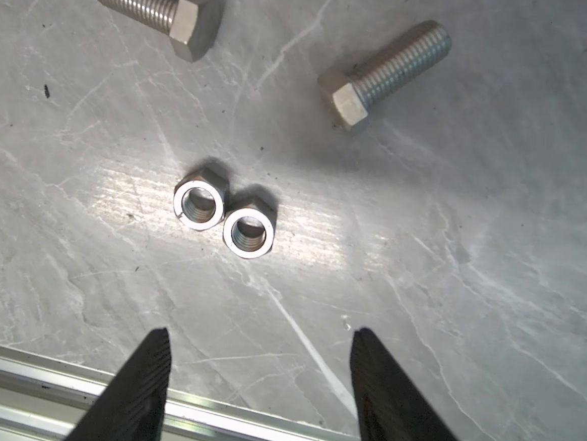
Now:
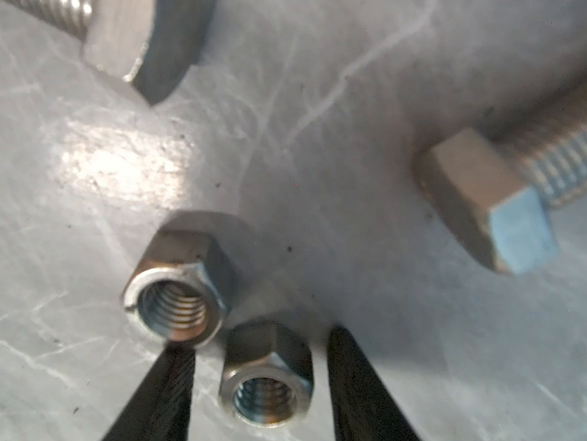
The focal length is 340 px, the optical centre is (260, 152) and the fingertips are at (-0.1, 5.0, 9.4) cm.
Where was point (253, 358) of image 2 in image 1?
[241, 207]
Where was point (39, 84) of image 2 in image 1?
[137, 60]
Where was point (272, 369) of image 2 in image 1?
[251, 210]
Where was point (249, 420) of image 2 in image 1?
[239, 247]
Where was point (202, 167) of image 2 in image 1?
[215, 102]
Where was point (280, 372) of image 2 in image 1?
[255, 212]
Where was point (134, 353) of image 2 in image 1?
[174, 223]
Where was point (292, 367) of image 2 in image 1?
[263, 213]
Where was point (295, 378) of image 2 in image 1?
[264, 218]
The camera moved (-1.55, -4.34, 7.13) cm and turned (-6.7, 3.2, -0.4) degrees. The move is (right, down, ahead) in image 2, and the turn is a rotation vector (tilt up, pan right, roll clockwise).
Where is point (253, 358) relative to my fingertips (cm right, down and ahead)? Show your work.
Match in image 1: (241, 207)
Lens distortion: small
With the camera's turn undone = (241, 207) rotated by (6.7, -3.2, 0.4) degrees = (222, 167)
Parallax in y = 167 - 358 = -191 px
Pixels from centre = 167 - 152 = 15 px
Depth = (focal length * move down - pixels from centre * move ahead) / parallax = (340 * (-4.34) - 15 * 7.13) / (-191) = (-1475.6 - 106.95) / (-191) = -1582.55 / (-191) = 8.3 cm
Right of the camera: about -0.2 cm
Down from the camera: about 4.7 cm
From the fingertips = (right, down, depth) - fingertips = (-0.2, 4.7, 8.3) - (-0.1, 5.0, 9.4) = (-0.1, -0.3, -1.1) cm
Would the fingertips close on that exact spot? yes
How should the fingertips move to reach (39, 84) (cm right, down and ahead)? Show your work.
Match in image 1: (137, 60)
Lens distortion: small, but non-square pixels can throw off triangulation
Depth: about 7.5 cm
Right of the camera = (x - centre x) * depth / focal length = (39 - 260) * 7.5 / 340 = -4.9 cm
Down from the camera = (y - centre y) * depth / focal length = (84 - 152) * 7.5 / 340 = -1.5 cm
From the fingertips = (right, down, depth) - fingertips = (-4.9, -1.5, 7.5) - (-0.1, 5.0, 9.4) = (-4.8, -6.5, -1.9) cm
Would the fingertips close on that exact spot? no
